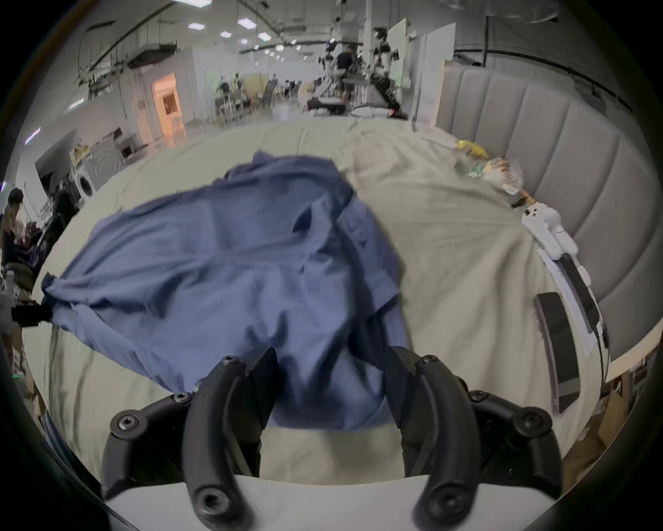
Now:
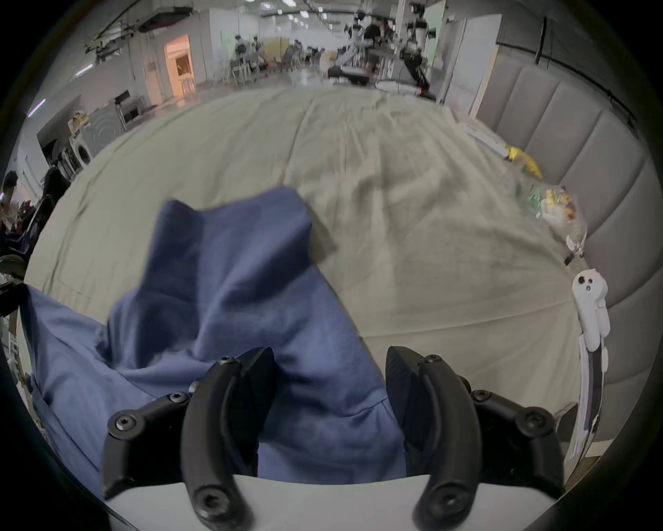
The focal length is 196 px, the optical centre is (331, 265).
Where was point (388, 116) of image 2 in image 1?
[359, 135]
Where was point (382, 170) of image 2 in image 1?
[354, 165]
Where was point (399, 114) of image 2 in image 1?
[367, 132]
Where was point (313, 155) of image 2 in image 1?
hidden
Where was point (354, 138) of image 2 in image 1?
[335, 151]
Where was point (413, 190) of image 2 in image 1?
[373, 172]
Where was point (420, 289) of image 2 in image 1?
[379, 208]
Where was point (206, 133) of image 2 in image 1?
[229, 155]
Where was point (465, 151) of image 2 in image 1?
[416, 149]
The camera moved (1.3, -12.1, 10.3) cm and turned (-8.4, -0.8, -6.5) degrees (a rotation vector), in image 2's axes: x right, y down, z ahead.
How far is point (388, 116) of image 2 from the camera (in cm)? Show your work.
In image 1: (359, 135)
Lens distortion: too large to triangulate
Depth by eye ≈ 31.9 cm
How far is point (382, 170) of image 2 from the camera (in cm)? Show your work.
In image 1: (354, 165)
Lens distortion: too large to triangulate
Depth by eye ≈ 20.3 cm
